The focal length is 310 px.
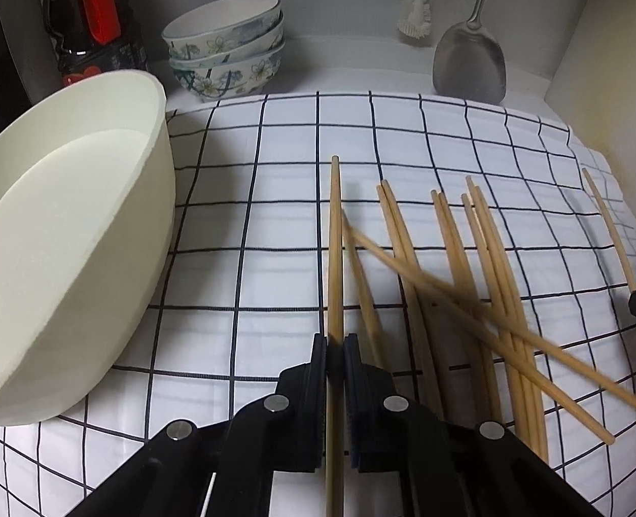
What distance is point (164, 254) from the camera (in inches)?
6.55

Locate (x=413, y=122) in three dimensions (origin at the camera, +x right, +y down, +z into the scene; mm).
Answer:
(83, -122, 250)

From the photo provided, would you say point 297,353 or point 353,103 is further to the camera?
point 353,103

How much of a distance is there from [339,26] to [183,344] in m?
0.372

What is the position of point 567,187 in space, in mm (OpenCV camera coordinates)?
(255, -75, 238)

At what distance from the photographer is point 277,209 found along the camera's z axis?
0.209 metres

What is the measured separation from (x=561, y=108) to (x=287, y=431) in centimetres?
53.0

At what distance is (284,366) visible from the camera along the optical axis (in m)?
0.155

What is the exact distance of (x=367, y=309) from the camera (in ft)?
0.557

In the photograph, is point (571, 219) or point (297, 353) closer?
point (297, 353)

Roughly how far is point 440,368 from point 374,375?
83 mm

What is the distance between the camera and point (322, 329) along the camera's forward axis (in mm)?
166

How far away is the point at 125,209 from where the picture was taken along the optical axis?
109mm

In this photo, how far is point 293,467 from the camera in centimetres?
6.3

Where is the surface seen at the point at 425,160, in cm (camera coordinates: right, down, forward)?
(8.9, -8.2, 24.0)

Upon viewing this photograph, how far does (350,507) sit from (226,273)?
0.484 ft

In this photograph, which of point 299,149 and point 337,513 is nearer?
point 337,513

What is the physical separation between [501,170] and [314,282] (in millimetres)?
202

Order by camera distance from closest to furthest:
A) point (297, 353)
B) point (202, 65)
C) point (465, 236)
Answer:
point (297, 353) < point (465, 236) < point (202, 65)

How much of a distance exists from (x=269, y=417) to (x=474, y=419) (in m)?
0.126

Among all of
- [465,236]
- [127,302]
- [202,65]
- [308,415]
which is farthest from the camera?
[202,65]

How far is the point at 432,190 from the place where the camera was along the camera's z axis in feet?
0.720

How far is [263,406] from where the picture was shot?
0.074m
